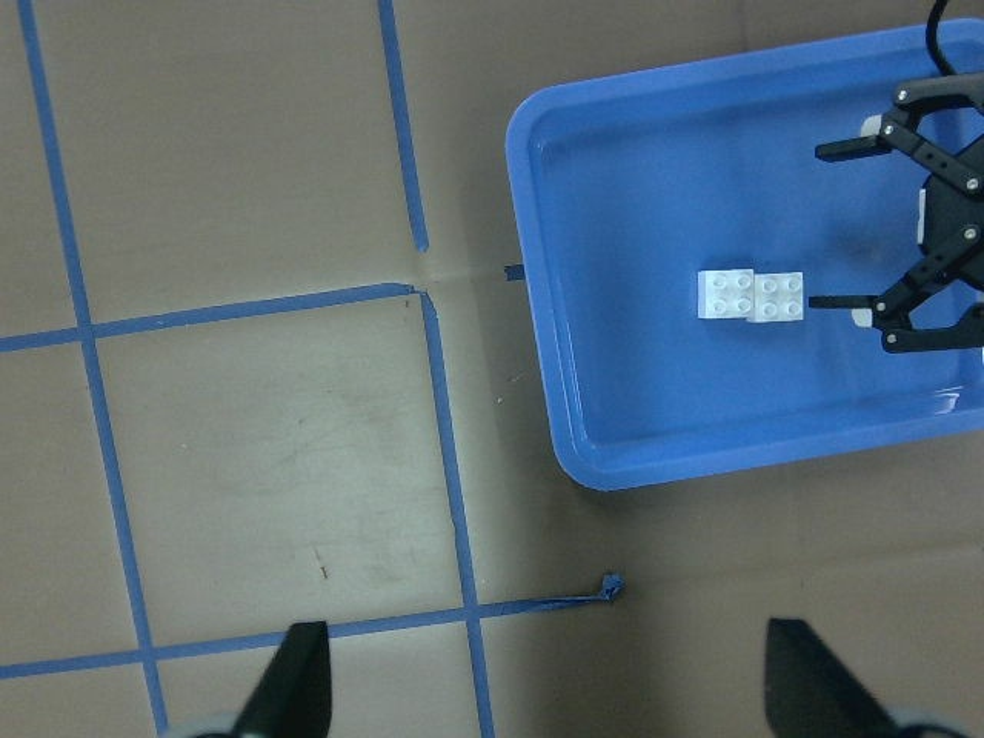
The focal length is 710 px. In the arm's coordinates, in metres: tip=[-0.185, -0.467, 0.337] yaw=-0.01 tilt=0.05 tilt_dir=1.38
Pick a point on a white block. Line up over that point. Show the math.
White block: at (726, 292)
Where the gripper would land: (513, 423)
Error right in the image ≈ 0.144 m
Error up in the image ≈ 0.087 m
Image right, in the arm's axes = (cos(yaw), sin(yaw)) = (cos(-0.01), sin(-0.01)) = (1.000, -0.010)
Image up, in the arm's axes = (-sin(yaw), cos(yaw)) = (0.010, 1.000)
Move = error right * image right + error up * image up = 0.144 * (1.000, -0.010) + 0.087 * (0.010, 1.000) = (0.145, 0.086) m
Target = tip + move = (-0.185, -0.467) + (0.145, 0.086) = (-0.040, -0.381) m
Length of the move = sqrt(0.145^2 + 0.086^2) = 0.169 m
Lined up before the move (within 0.02 m)? 0.169 >= 0.02, so no
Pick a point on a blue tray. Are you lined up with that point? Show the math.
Blue tray: at (654, 177)
Where the gripper would land: (513, 423)
Error right in the image ≈ 0.100 m
Error up in the image ≈ 0.167 m
Image right, in the arm's axes = (cos(yaw), sin(yaw)) = (cos(-0.01), sin(-0.01)) = (1.000, -0.010)
Image up, in the arm's axes = (-sin(yaw), cos(yaw)) = (0.010, 1.000)
Move = error right * image right + error up * image up = 0.100 * (1.000, -0.010) + 0.167 * (0.010, 1.000) = (0.102, 0.166) m
Target = tip + move = (-0.185, -0.467) + (0.102, 0.166) = (-0.083, -0.301) m
Length of the move = sqrt(0.102^2 + 0.166^2) = 0.195 m
Lined up (within 0.02 m)? 0.195 >= 0.02, so no
